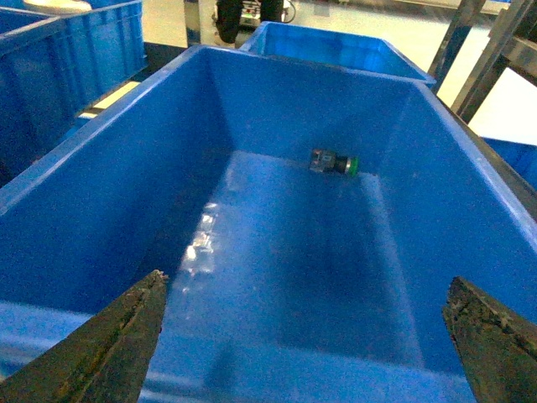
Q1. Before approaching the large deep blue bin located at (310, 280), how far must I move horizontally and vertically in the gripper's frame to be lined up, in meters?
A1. 0.030 to the right / 0.205 down

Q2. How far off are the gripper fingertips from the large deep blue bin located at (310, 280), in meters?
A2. 0.307

